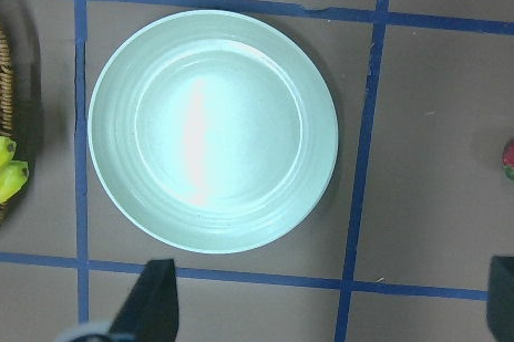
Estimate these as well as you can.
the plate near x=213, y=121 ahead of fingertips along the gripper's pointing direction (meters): 0.269
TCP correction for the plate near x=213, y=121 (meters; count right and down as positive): [-0.084, -0.001]
